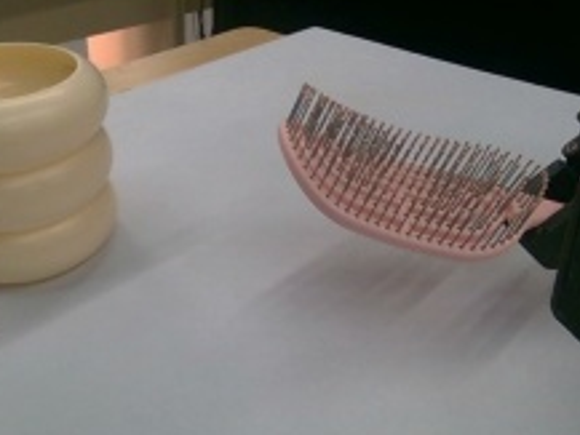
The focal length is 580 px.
What is the distance between the camera and the white table at (201, 380)?
1. 1161 millimeters 2. 251 millimeters 3. 540 millimeters 4. 2498 millimeters
-> 2
In the actual world, the brush at (407, 185) is how far from the white table at (201, 380)?
1. 129 millimeters 2. 77 millimeters
-> 1
I'd like to know the distance between pixel (487, 286) and pixel (335, 137).
1. 78 millimeters 2. 119 millimeters
-> 2
Where along the depth axis is pixel (252, 73), counting from the camera?
1. 992 millimeters 2. 545 millimeters
-> 2
Say which is more distant from the camera: pixel (265, 270) or pixel (105, 332).
1. pixel (265, 270) 2. pixel (105, 332)
-> 1
Which is the far one, pixel (335, 137) or pixel (487, 286)?
1. pixel (487, 286) 2. pixel (335, 137)
-> 1
Say how far pixel (265, 270) is from pixel (252, 73).
1. 285 millimeters 2. 502 millimeters
-> 1
Range to the brush at (407, 185)?
1. 90 millimeters 2. 281 millimeters 3. 159 millimeters 4. 51 millimeters
-> 2
